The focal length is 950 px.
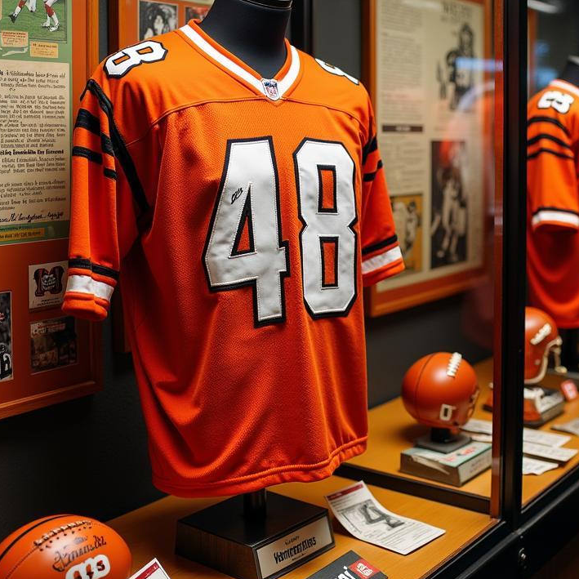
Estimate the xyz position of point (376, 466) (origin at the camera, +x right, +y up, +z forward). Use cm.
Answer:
(19, -39, 207)

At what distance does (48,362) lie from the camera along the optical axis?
1.61 m

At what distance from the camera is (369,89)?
2326 mm

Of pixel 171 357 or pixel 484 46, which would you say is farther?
pixel 484 46

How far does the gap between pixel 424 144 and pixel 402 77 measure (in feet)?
0.63

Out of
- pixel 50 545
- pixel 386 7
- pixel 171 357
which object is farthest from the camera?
pixel 386 7

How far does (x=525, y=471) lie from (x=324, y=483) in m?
0.44

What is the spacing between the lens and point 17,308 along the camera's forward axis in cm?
155

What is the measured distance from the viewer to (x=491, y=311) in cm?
200

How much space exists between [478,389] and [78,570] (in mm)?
1127

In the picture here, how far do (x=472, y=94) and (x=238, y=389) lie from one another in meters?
1.50

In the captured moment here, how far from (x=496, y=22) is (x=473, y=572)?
100 centimetres

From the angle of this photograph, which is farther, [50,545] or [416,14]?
[416,14]

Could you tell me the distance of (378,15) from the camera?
2.34m

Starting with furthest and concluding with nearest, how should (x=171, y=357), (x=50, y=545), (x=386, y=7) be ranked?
(x=386, y=7), (x=171, y=357), (x=50, y=545)

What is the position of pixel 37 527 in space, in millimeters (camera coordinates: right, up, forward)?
(-320, -304, 1218)

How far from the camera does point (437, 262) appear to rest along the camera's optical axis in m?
2.60

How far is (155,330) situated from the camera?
1.50m

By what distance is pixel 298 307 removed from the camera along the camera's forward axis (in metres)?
1.51

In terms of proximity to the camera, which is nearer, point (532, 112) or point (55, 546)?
point (55, 546)

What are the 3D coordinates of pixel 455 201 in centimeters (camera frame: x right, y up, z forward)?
(46, 25, 264)

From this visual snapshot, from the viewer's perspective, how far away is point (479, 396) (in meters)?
2.09

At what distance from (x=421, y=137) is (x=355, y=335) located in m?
1.01
